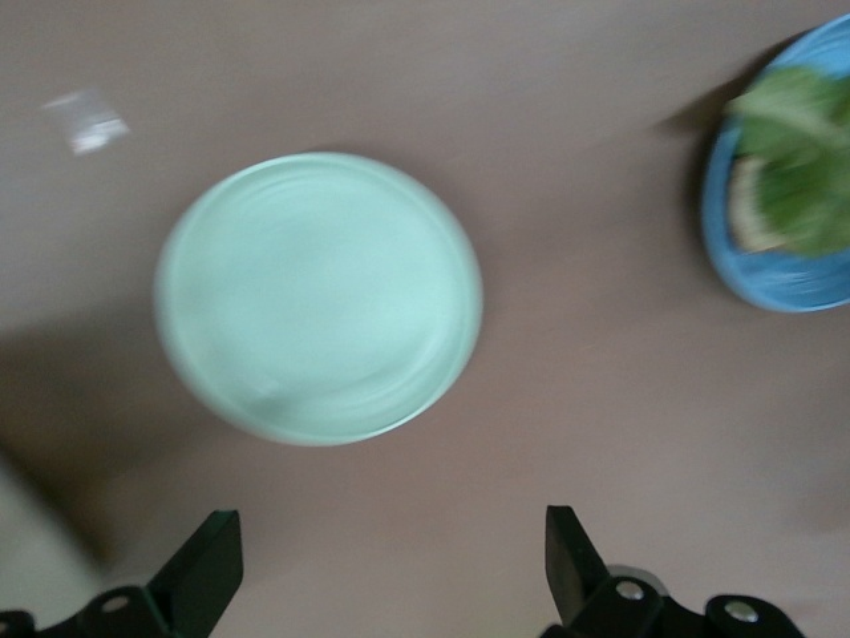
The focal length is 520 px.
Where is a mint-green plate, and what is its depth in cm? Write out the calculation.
Position in the image: (320, 282)
Edge pixels: (272, 161), (364, 437)
Size in the image = sqrt((364 - 272)**2 + (437 - 161)**2) = 291 px
Actual size ~ 20.1 cm
Depth = focal length * actual size / size in the image = 520 * 20.1 / 291 = 35.9 cm
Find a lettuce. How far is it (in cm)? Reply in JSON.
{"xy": [794, 112], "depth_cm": 30.7}
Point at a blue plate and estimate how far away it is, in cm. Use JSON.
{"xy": [774, 279], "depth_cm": 38.7}
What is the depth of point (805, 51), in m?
0.328
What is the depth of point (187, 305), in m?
0.331
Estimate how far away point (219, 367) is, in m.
0.350
